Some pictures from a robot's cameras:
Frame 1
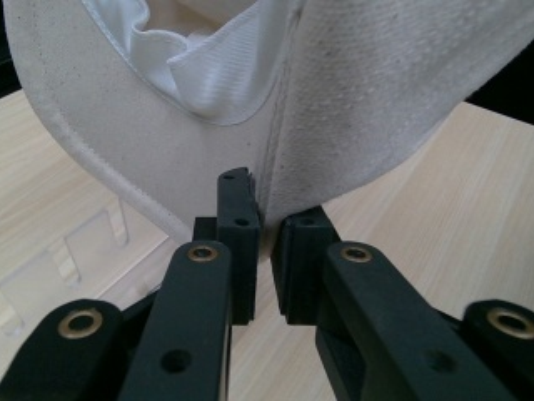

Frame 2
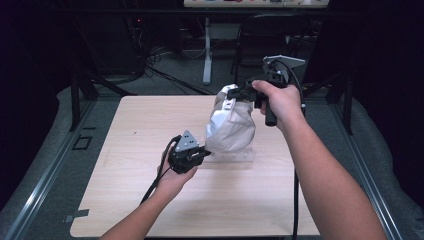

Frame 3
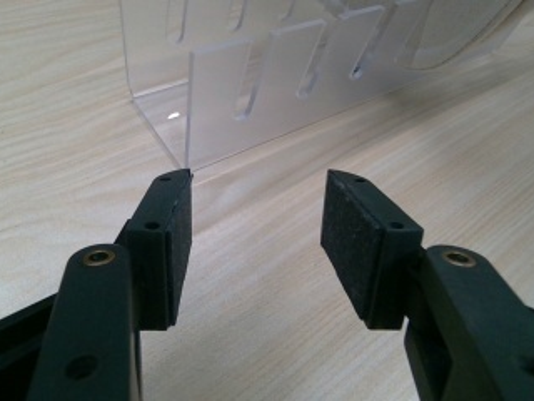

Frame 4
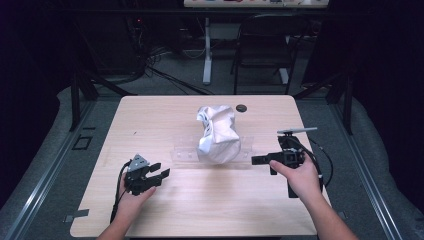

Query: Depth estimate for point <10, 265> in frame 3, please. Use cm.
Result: Roughly 14.4cm
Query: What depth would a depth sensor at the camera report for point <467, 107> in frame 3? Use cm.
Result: Roughly 26.9cm
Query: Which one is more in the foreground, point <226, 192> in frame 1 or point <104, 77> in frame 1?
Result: Point <226, 192> in frame 1
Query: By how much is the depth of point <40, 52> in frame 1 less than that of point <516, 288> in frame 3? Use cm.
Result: 3.5cm
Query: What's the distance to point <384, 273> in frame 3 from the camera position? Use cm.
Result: Roughly 8.3cm
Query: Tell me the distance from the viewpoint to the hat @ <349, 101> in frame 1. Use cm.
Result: Roughly 7.6cm
